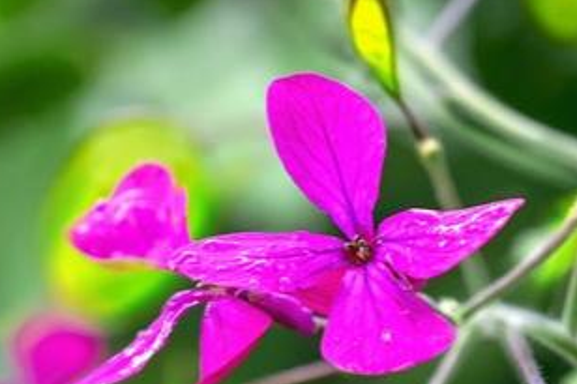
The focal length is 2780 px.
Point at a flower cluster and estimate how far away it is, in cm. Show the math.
Pixel: (293, 261)
Edges: (87, 253), (514, 212)
Apparent size = √((514 − 87)² + (253 − 212)²) = 429 px
True size ≈ 4.0 cm
Distance from the camera = focal length × true size ÷ apparent size = 2780 × 4.0 ÷ 429 = 25.9 cm
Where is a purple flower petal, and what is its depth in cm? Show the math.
Pixel: (263, 261)
Edges: (171, 263), (347, 259)
Apparent size = √((347 − 171)² + (263 − 259)²) = 176 px
True size ≈ 1.6 cm
Distance from the camera = focal length × true size ÷ apparent size = 2780 × 1.6 ÷ 176 = 25.3 cm
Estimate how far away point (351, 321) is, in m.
0.26
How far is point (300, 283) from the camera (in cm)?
25.9
